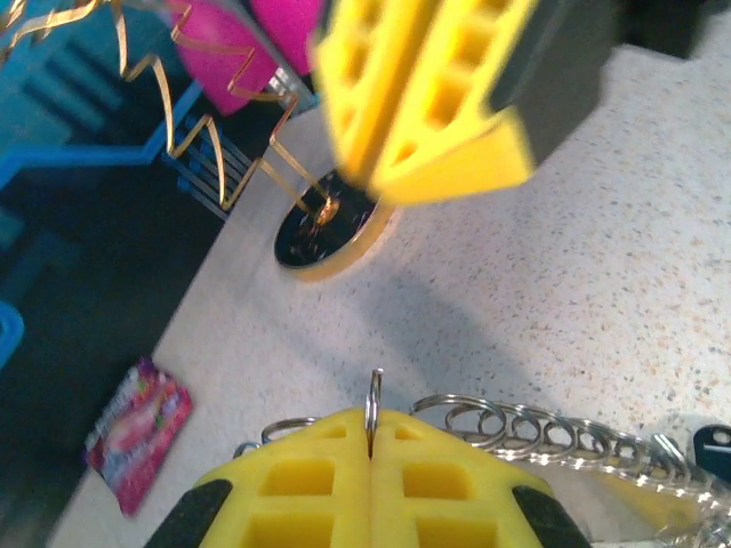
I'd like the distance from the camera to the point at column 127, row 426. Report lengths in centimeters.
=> The camera is 46.7 centimeters from the point at column 127, row 426.
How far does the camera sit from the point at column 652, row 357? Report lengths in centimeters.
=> Close to 23.8 centimeters.
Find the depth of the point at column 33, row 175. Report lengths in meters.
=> Roughly 0.512 meters.
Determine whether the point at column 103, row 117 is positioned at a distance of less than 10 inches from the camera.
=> no
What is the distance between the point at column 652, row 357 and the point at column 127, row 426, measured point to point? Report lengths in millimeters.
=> They're about 482 millimeters apart.
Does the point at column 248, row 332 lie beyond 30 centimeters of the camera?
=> yes
